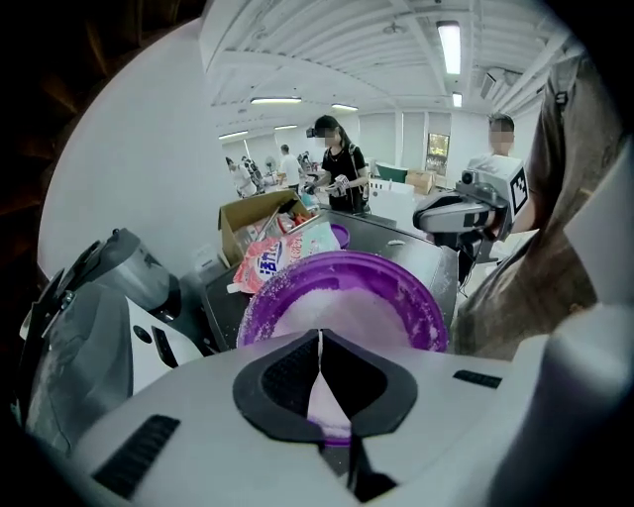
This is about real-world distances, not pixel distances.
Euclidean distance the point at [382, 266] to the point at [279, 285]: 0.113 m
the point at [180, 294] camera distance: 0.747 m
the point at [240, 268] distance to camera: 0.398 m
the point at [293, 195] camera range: 1.017 m
